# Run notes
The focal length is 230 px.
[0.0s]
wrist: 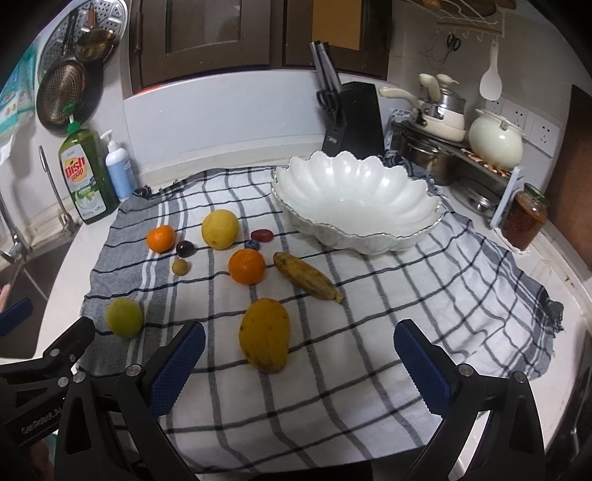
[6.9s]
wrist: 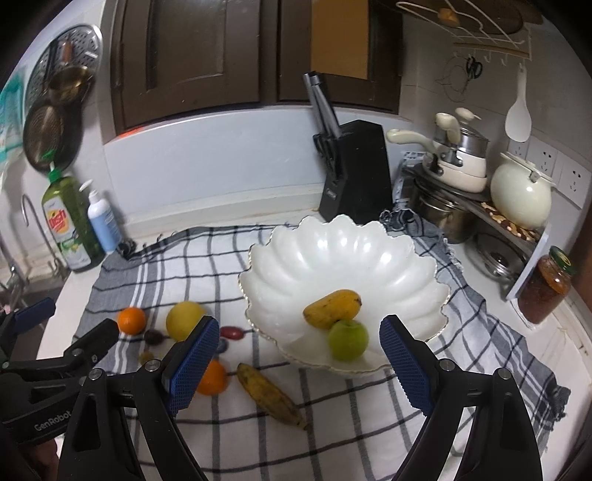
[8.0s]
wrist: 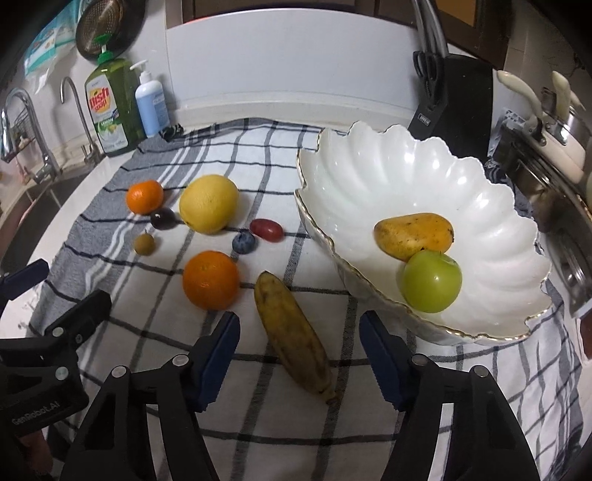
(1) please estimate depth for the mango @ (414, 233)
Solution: 0.172 m
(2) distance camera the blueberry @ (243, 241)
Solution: 0.197 m
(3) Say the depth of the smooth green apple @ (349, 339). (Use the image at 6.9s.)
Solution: 0.233 m
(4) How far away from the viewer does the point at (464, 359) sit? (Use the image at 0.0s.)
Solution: 0.192 m
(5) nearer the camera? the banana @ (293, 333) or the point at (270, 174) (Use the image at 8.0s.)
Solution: The banana @ (293, 333)
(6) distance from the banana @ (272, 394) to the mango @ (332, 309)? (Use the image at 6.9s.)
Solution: 0.126 m
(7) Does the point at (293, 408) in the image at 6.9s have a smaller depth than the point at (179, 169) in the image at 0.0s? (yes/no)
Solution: Yes
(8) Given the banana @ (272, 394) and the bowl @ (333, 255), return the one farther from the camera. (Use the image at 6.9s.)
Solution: The bowl
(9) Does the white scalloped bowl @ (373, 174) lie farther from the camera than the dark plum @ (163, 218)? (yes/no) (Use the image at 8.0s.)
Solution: Yes
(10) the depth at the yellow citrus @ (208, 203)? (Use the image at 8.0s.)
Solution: 0.184 m
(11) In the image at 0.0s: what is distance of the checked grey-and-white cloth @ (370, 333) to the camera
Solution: 0.236 m
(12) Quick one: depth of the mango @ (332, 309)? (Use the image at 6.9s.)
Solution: 0.276 m
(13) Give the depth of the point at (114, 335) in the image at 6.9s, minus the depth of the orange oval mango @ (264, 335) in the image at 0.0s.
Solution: -0.086 m
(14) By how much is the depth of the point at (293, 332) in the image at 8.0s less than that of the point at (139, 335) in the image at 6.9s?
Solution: 0.131 m
